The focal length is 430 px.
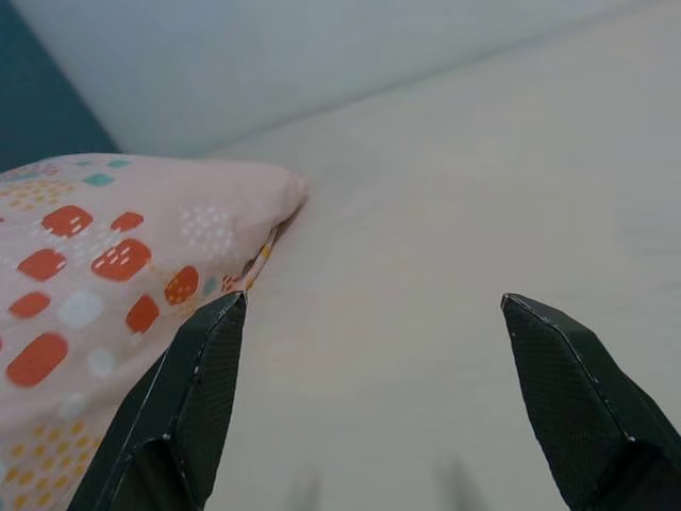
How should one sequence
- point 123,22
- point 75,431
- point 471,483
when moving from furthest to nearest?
point 123,22 > point 75,431 > point 471,483

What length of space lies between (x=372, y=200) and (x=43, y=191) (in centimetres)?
33.7

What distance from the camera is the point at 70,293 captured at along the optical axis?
33.7 cm

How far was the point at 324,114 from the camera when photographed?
0.873 metres

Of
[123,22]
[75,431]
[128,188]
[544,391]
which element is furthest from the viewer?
[123,22]

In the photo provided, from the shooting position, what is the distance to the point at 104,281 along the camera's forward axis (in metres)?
0.352

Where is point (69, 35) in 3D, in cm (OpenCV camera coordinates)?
(-52.3, -41.6, 84.0)

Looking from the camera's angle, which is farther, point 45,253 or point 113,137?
point 113,137

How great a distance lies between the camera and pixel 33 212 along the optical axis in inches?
15.29

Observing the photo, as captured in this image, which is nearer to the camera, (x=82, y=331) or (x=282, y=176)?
(x=82, y=331)

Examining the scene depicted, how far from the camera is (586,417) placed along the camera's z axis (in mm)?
76

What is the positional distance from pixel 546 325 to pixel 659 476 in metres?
0.032

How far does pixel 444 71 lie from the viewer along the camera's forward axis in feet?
2.755

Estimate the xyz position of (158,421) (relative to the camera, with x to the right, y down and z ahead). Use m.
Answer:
(-0.029, 0.028, 0.069)

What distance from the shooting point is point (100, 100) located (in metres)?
0.898

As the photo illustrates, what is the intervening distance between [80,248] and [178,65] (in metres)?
0.607

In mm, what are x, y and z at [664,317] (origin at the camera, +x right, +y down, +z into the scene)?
(182, 38, 239)

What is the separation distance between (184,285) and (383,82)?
0.621 metres

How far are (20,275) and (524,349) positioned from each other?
371 mm

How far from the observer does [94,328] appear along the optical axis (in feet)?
1.092

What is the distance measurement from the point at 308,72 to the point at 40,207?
58.2cm

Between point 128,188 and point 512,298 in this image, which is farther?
point 128,188

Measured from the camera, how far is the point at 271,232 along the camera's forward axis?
514 millimetres
